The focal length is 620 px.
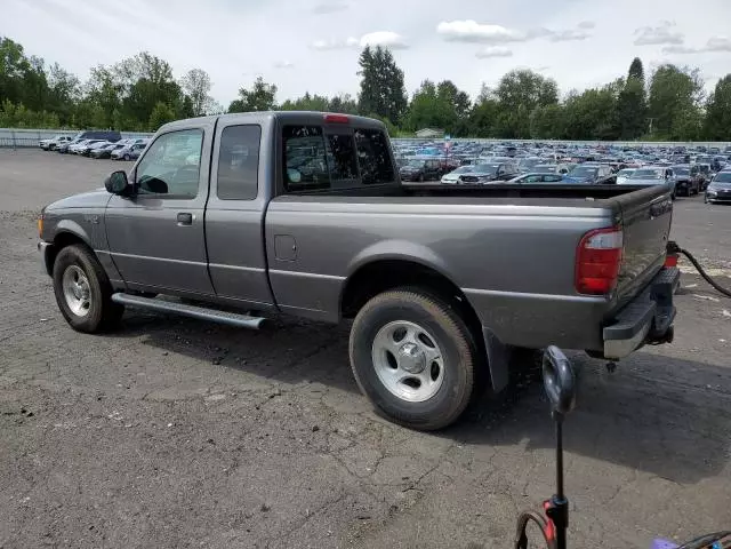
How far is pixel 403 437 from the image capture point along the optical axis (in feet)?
13.1

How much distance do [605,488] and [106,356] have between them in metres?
4.25

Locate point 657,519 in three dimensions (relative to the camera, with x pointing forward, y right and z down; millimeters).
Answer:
(3080, 1454, 1220)

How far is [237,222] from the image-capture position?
4629 millimetres

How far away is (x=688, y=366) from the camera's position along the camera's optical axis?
5156mm

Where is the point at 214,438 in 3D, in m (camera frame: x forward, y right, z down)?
(3.96, -0.97, 1.05)

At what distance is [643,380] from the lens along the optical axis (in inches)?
191

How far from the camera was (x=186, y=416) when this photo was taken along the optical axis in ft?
14.1

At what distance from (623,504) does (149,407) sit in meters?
3.15

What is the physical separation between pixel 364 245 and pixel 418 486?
1.52 m

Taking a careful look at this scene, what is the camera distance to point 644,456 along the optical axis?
3.71 metres

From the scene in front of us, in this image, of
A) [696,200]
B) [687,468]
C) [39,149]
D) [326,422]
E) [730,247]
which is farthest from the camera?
[39,149]

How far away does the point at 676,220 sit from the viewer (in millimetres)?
19062

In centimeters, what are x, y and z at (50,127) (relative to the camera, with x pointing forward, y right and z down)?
(7975, -4059, -1893)

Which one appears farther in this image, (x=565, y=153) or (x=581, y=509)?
(x=565, y=153)

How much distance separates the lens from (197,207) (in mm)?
4918

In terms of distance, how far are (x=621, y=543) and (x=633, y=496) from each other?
453 mm

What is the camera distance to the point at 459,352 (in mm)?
3768

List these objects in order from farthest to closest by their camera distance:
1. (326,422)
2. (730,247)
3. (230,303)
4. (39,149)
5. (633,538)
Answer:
(39,149)
(730,247)
(230,303)
(326,422)
(633,538)

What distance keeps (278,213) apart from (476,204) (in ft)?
4.92

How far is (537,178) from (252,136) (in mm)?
21758

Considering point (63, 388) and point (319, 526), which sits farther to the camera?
point (63, 388)
